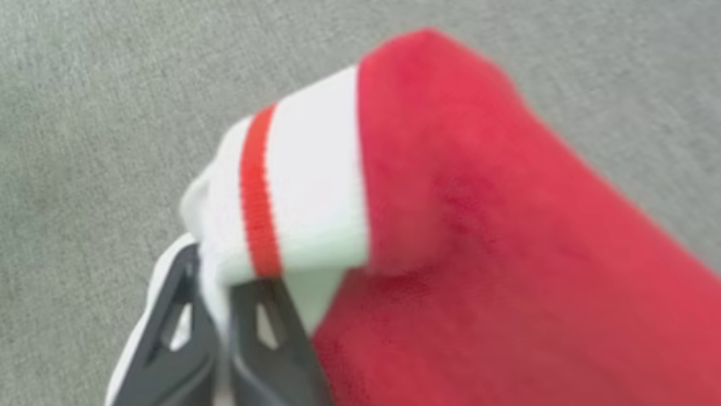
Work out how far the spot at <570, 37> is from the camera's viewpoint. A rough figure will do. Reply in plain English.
Measured from the camera, the spot at <570, 37> is 0.26m away.
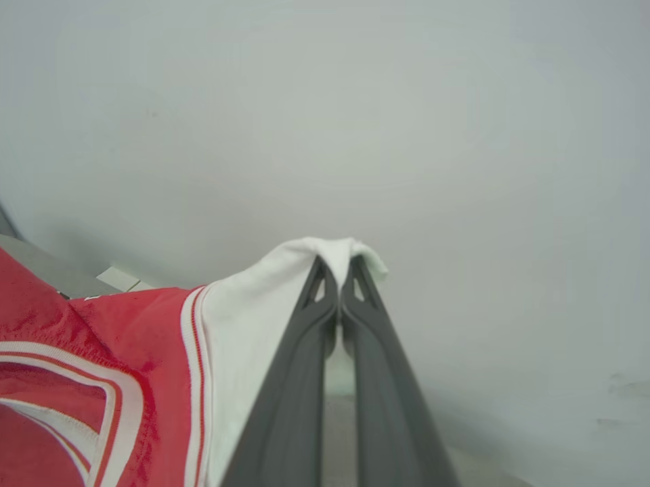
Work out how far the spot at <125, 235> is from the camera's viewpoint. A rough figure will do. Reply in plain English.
Measured from the camera, the spot at <125, 235> is 0.62m away.
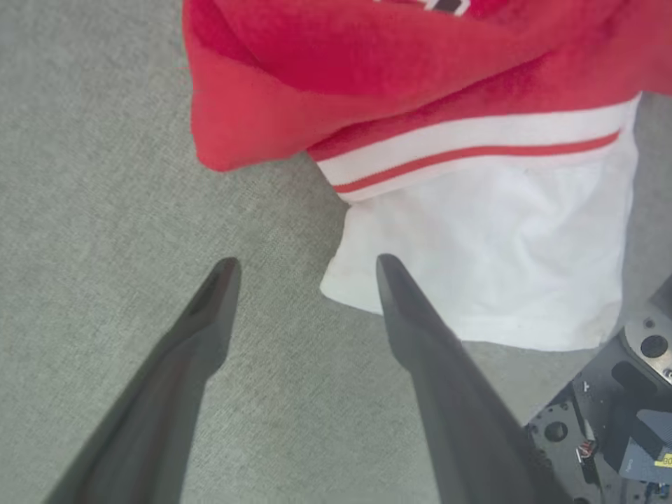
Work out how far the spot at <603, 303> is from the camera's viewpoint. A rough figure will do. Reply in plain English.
Measured from the camera, the spot at <603, 303> is 0.14m away.
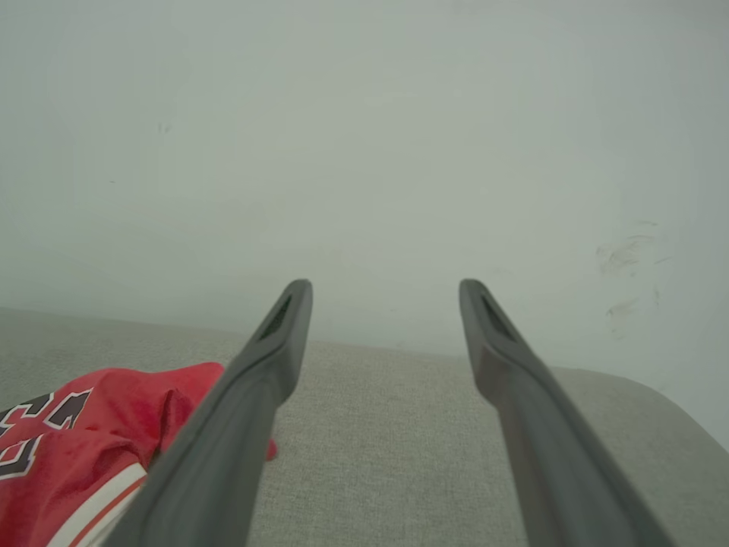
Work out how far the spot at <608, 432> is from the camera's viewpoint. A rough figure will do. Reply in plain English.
Measured from the camera, the spot at <608, 432> is 0.34m away.
